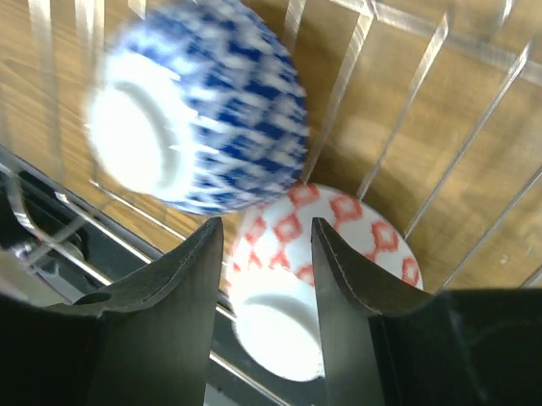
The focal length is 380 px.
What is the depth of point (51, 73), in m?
0.305
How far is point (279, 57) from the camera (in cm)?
16.1
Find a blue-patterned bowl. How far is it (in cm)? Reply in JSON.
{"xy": [196, 116], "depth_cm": 15.0}
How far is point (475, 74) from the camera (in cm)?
16.9
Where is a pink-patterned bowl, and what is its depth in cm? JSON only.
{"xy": [270, 273], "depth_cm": 18.2}
